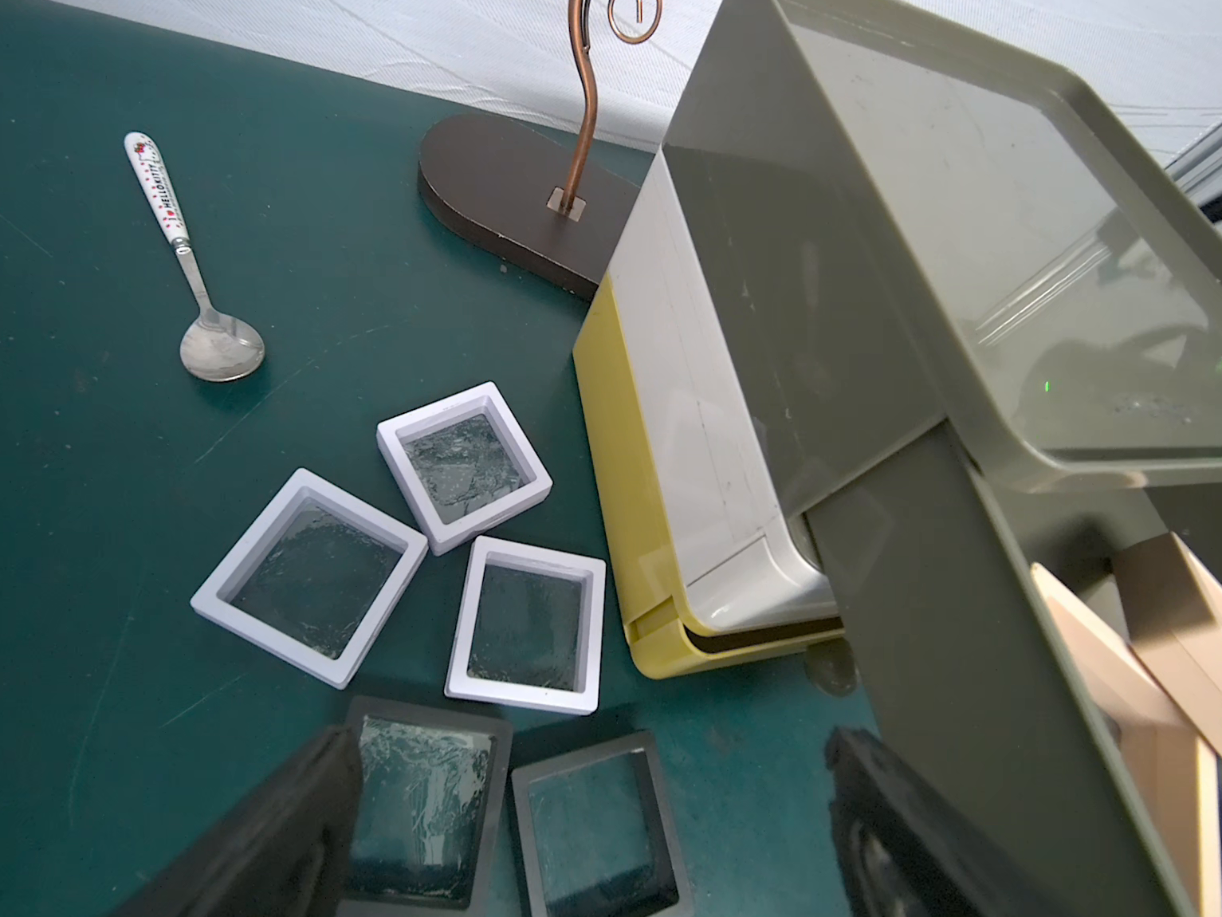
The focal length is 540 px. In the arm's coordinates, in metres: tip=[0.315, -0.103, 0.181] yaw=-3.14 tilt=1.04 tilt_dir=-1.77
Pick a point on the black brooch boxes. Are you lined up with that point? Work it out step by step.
Black brooch boxes: pixel (595, 836)
Going straight down, the gripper lands at: (477, 785)
Gap right in the image ≈ 0.055 m
Gap up in the image ≈ -0.018 m
Image right, in the arm's axes = (cos(yaw), sin(yaw)) = (cos(-3.14), sin(-3.14)) = (-1.000, -0.002)
Image up, in the arm's axes = (-sin(yaw), cos(yaw)) = (0.002, -1.000)
Move = gap right × image right + gap up × image up = 0.055 × (-1.000, -0.002) + (-0.018) × (0.002, -1.000) = (-0.055, 0.018) m
New position = tip + move = (0.315, -0.103) + (-0.055, 0.018) = (0.260, -0.085) m
Length of the move = √((-0.055)² + 0.018²) = 0.058 m
Lined up (within 0.02 m)? 0.058 ≥ 0.02, so no
